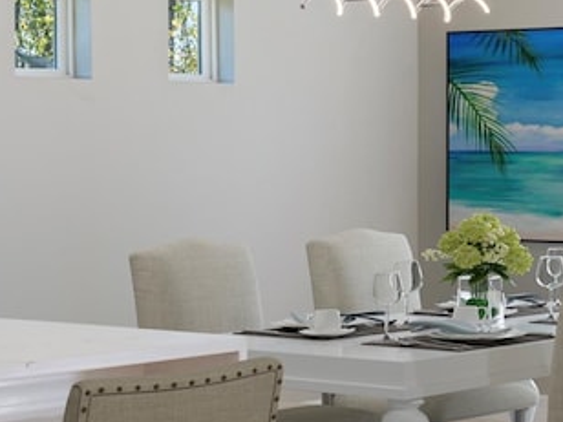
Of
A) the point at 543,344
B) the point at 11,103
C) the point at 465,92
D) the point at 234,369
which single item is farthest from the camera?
the point at 465,92

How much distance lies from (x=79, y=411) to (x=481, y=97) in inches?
241

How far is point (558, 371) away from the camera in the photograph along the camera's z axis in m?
4.87

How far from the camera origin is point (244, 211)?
811 cm

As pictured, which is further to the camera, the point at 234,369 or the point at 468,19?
the point at 468,19

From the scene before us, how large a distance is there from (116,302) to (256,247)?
2.82ft

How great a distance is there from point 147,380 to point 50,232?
14.8ft

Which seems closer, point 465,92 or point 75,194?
point 75,194

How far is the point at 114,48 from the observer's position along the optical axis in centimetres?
752

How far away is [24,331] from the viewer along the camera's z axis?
381 cm

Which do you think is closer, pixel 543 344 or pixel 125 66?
pixel 543 344

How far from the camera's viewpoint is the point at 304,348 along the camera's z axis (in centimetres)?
520

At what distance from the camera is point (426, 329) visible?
5.60 metres

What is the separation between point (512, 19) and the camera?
8581 mm

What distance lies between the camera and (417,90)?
8.98 m

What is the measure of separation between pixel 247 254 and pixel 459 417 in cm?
94

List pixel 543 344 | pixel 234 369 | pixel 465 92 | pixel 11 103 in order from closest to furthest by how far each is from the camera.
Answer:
pixel 234 369
pixel 543 344
pixel 11 103
pixel 465 92

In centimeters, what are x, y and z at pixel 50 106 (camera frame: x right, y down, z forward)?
(-94, -42, 725)

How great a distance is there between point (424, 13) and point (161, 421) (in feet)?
20.8

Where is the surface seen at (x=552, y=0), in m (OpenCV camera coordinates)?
(1.30, -1.01, 8.44)

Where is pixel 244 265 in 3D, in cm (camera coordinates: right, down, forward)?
(-13, 19, 628)

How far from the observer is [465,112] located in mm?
8732

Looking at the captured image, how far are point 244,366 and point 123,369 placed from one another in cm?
57
